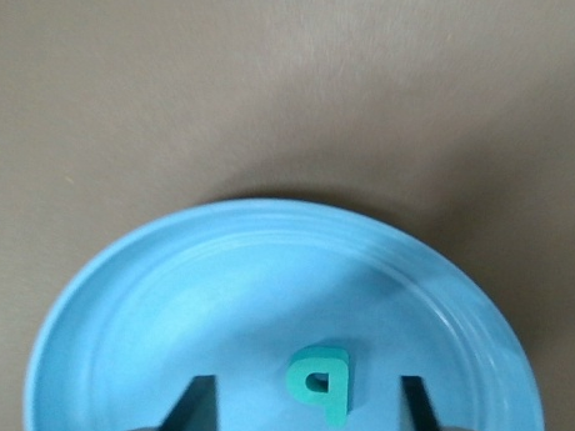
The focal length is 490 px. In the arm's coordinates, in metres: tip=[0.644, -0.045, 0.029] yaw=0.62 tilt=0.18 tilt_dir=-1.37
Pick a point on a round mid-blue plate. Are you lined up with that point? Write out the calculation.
Round mid-blue plate: at (224, 287)
Spot straight below the gripper: (315, 359)
Offset right in the image ≈ -0.037 m
Offset up in the image ≈ 0.026 m
Image right, in the arm's axes = (cos(yaw), sin(yaw)) = (cos(0.62), sin(0.62)) = (0.814, 0.581)
Image up, in the arm's axes = (-sin(yaw), cos(yaw)) = (-0.581, 0.814)
Move = offset right × image right + offset up × image up = -0.037 × (0.814, 0.581) + 0.026 × (-0.581, 0.814) = (-0.045, 0.000) m
Goal = tip + move = (0.644, -0.045) + (-0.045, 0.000) = (0.599, -0.045) m
Distance to move = √((-0.045)² + 0.000²) = 0.045 m
Lined up (within 0.02 m)? 0.045 ≥ 0.02, so no
